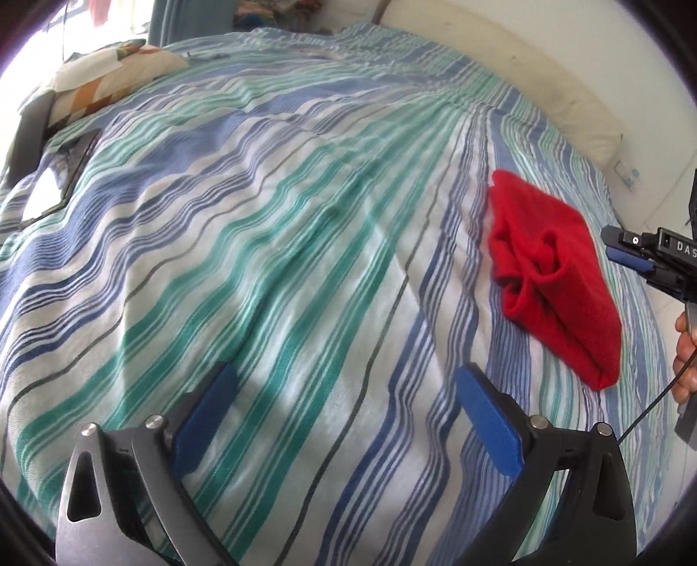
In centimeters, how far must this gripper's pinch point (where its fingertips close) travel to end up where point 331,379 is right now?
1.9

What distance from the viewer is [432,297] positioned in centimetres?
15.7

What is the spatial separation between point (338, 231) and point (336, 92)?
1.000ft

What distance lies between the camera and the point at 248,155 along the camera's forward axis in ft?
0.617

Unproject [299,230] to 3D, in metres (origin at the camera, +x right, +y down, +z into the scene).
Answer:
(-0.027, -0.034, 0.155)

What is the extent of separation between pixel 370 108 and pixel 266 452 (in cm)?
39.0

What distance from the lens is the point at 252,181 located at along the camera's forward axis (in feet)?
0.563

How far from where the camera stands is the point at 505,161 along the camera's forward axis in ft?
1.216

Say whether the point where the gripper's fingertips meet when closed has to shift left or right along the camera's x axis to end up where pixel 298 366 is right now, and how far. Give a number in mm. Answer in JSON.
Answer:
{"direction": "left", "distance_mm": 20}

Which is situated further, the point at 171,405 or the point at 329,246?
the point at 329,246

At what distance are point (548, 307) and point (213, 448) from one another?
0.802 ft

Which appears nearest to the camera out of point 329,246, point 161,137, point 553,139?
point 329,246

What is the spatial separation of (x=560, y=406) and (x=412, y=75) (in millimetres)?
987

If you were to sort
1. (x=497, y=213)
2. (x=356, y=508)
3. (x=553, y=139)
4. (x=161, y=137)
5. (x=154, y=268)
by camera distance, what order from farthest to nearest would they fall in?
(x=553, y=139)
(x=497, y=213)
(x=161, y=137)
(x=154, y=268)
(x=356, y=508)

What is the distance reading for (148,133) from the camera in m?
0.177

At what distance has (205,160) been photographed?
6.88 inches

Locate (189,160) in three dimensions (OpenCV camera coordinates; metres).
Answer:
(-0.124, -0.100, 0.170)

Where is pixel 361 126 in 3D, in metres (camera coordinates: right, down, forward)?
(0.019, -0.183, 0.266)

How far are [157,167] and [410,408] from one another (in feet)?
0.781

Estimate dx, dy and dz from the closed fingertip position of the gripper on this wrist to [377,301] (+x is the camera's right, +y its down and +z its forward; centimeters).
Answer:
(1.8, -2.7, 1.3)

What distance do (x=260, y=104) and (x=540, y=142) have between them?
1.196 metres

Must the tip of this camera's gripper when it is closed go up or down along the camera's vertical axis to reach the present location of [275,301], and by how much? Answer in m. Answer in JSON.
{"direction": "up", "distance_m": 0.028}

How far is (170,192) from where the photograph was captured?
148 millimetres

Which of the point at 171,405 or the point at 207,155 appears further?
the point at 207,155

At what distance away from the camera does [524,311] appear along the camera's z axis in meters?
0.170

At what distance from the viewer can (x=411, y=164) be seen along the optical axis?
0.804 ft

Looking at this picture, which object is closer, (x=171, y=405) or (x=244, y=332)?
(x=171, y=405)
